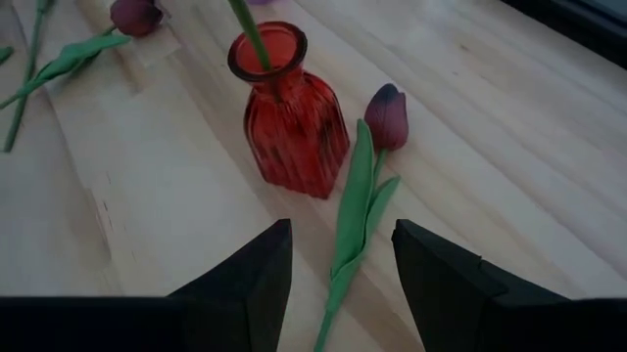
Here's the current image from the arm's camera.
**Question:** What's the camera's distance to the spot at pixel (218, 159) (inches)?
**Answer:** That's 9.8 in.

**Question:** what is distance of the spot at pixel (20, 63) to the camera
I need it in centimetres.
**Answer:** It's roughly 33.5 cm from the lens.

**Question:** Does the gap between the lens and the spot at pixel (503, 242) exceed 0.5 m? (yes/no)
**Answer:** No.

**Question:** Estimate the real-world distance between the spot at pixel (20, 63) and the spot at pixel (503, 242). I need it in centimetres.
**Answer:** Around 48.2 cm.

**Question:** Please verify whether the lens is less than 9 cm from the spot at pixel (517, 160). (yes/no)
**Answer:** No.

